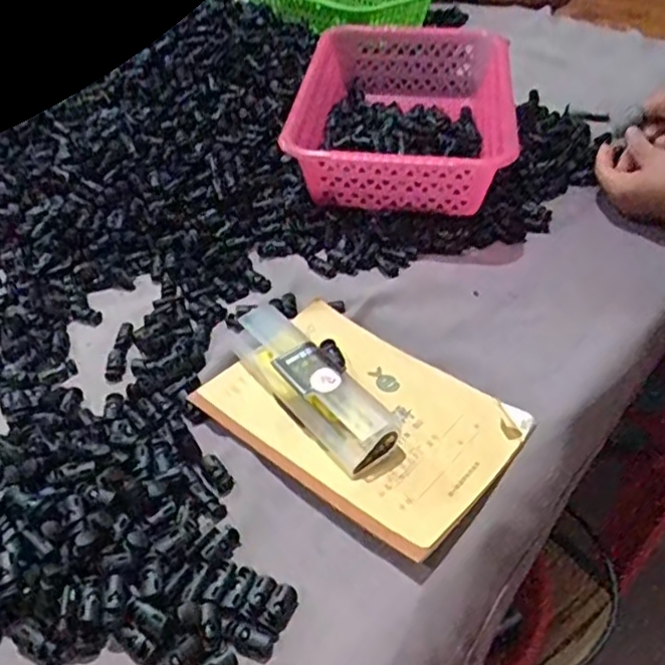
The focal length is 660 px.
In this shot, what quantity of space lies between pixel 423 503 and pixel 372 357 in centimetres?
13.7

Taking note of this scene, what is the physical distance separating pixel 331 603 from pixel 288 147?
39.5 cm

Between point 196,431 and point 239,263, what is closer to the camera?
point 196,431

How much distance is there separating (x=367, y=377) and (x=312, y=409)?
6.0cm

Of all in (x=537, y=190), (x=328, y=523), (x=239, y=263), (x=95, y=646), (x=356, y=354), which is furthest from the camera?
(x=537, y=190)

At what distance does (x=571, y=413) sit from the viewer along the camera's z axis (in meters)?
0.498

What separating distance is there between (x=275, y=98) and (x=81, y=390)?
1.275ft

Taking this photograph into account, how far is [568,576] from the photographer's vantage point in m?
0.635

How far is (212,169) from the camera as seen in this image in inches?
25.70

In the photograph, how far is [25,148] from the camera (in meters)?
0.719

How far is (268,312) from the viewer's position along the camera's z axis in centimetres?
51.7

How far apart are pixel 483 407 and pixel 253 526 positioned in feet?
0.597

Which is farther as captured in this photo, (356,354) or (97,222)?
(97,222)

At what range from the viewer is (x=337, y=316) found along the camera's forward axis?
54.7 cm

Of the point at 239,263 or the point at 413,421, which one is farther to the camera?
the point at 239,263

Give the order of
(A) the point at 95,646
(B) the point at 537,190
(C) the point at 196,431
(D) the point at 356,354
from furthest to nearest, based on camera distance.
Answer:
(B) the point at 537,190, (D) the point at 356,354, (C) the point at 196,431, (A) the point at 95,646

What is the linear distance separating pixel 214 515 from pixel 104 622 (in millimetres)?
89

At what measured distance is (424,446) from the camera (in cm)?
45.8

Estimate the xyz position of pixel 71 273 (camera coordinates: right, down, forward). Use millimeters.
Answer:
(-238, -54, 606)

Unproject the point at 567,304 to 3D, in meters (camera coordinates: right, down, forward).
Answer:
(0.204, -0.024, 0.578)

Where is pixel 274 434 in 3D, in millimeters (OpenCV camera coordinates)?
(-41, 72, 466)

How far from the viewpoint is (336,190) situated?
0.630 meters

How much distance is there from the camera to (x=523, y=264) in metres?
0.612
